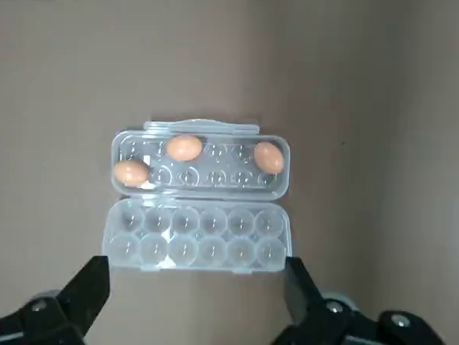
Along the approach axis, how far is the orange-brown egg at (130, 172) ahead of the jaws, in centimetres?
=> 32.8 cm
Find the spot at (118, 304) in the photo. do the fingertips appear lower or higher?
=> higher
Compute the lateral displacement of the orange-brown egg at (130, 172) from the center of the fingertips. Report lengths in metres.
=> 0.133 m left
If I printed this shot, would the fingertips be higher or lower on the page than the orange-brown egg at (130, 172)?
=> lower
